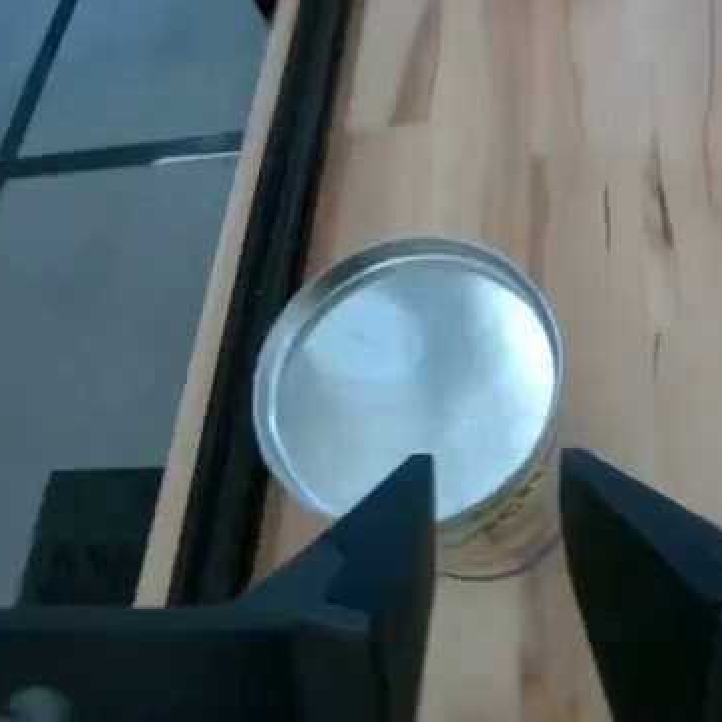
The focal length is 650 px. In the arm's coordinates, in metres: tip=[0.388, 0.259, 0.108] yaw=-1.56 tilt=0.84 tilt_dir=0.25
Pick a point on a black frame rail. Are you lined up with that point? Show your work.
Black frame rail: at (220, 481)
Where the gripper would land if lowered vertically: (512, 506)
Gap right in the picture ≈ -0.118 m
Gap up in the picture ≈ 0.037 m
Picture right, in the arm's axes = (cos(yaw), sin(yaw)) = (cos(-1.56), sin(-1.56)) = (0.011, -1.000)
Picture up, in the arm's axes = (-sin(yaw), cos(yaw)) = (1.000, 0.011)
Move = gap right × picture right + gap up × picture up = -0.118 × (0.011, -1.000) + 0.037 × (1.000, 0.011) = (0.036, 0.118) m
Target = tip + move = (0.388, 0.259) + (0.036, 0.118) = (0.424, 0.377) m
Distance to move = √(0.036² + 0.118²) = 0.123 m
Lined up (within 0.02 m)? 0.123 ≥ 0.02, so no
